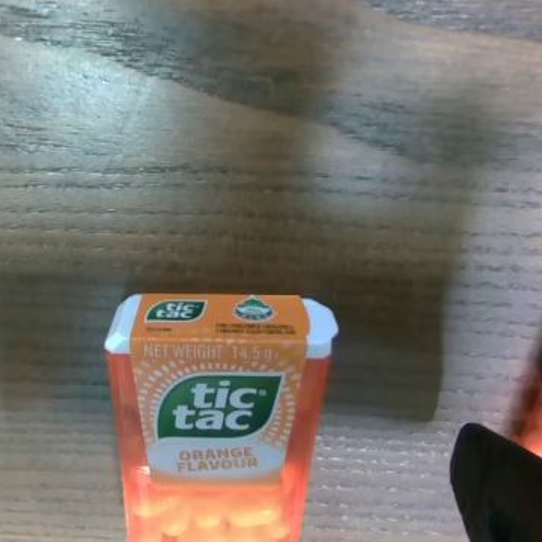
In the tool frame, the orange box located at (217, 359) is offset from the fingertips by 0 cm right, 3 cm up and 0 cm back.
